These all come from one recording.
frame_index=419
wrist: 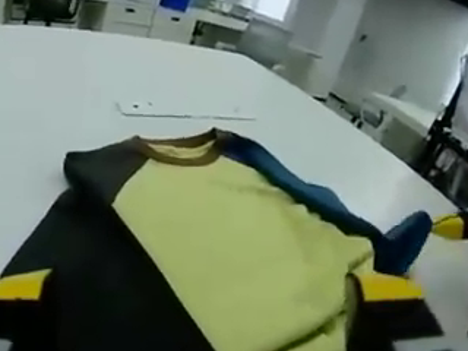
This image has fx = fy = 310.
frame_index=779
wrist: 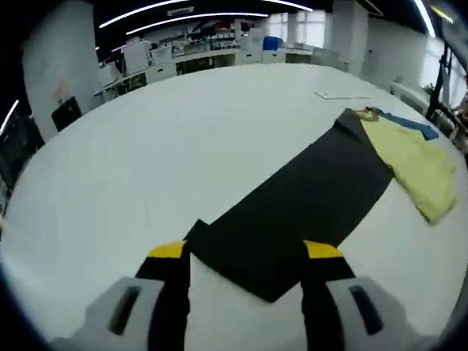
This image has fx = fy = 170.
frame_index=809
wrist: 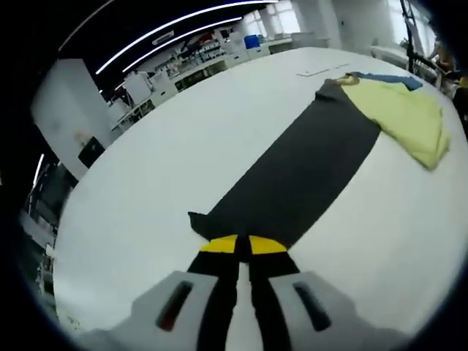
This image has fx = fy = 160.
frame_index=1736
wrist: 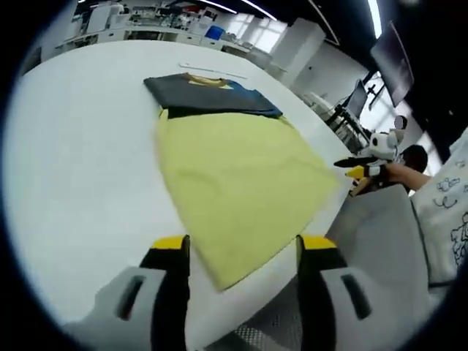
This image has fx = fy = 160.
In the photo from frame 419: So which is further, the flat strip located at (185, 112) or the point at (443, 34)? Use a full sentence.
Between the flat strip located at (185, 112) and the point at (443, 34), the object deeper in the scene is the point at (443, 34).
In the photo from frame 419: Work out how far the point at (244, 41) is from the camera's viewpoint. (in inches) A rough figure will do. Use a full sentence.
In camera coordinates, the point at (244, 41) has a depth of 103 inches.
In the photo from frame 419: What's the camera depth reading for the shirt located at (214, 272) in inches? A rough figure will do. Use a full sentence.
Relative to the camera, the shirt located at (214, 272) sits at a depth of 11 inches.
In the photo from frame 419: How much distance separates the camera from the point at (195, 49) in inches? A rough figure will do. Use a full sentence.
The distance from the camera to the point at (195, 49) comes out to 43 inches.
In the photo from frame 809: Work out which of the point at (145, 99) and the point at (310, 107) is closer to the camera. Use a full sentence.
Between the point at (145, 99) and the point at (310, 107), the one that comes first in depth is the point at (310, 107).
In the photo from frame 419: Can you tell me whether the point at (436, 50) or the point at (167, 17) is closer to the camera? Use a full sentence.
Comparing the point at (436, 50) and the point at (167, 17), the smaller distance from the camera belongs to the point at (167, 17).
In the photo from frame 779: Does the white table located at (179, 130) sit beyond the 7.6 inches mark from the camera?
yes
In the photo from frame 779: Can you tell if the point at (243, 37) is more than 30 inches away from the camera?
yes
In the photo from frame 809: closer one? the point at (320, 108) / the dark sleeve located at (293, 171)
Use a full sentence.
Comparing how far the point at (320, 108) and the dark sleeve located at (293, 171) are from the camera, the nearer is the dark sleeve located at (293, 171).
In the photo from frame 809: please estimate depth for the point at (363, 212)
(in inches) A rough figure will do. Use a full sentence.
Looking through the camera, the point at (363, 212) is about 5 inches away.
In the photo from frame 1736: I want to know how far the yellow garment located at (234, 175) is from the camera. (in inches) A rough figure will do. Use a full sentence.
The picture puts the yellow garment located at (234, 175) at a depth of 8 inches.
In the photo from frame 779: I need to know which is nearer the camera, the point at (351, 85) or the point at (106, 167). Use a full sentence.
Looking at the point at (351, 85) and the point at (106, 167), the camera sits closer to the point at (106, 167).
